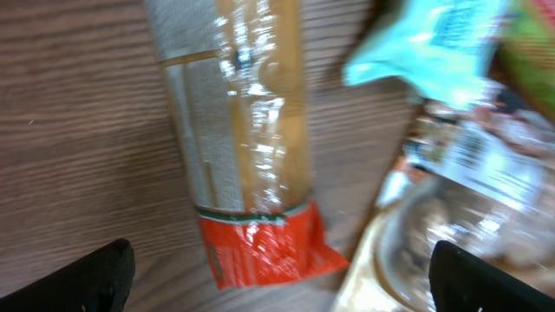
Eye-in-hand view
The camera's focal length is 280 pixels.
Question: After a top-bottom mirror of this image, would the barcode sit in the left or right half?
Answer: right

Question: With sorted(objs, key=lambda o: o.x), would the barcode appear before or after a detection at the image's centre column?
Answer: after

